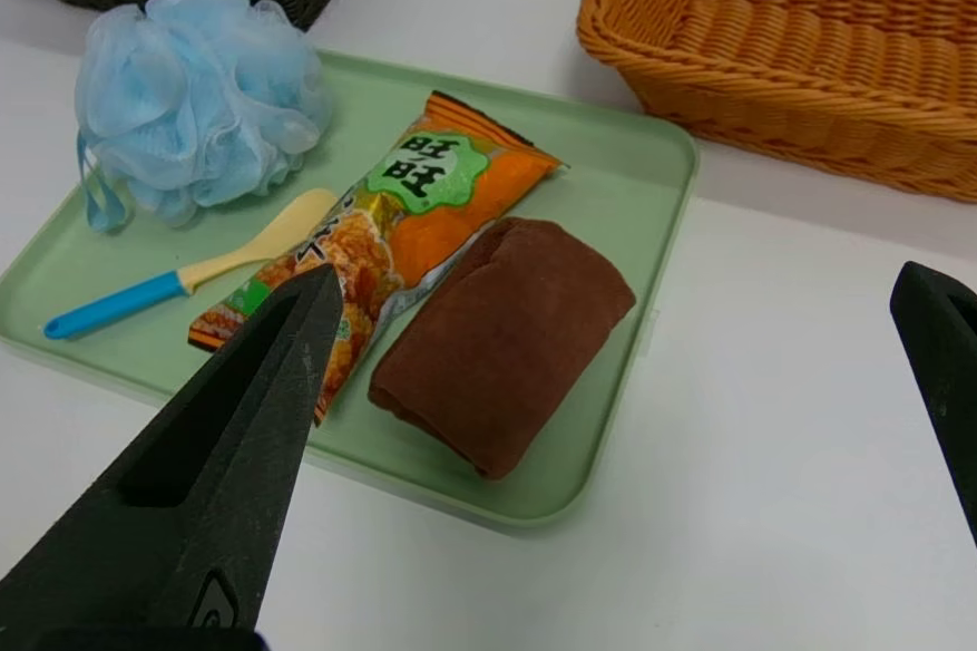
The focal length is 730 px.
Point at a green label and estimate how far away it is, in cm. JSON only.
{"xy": [429, 169], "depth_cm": 39.5}
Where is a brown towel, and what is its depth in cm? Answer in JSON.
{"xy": [494, 350], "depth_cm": 33.3}
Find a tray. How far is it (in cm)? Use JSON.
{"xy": [617, 197], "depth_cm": 44.7}
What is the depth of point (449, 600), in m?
0.34
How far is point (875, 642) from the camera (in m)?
0.32
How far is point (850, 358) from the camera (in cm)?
38.5
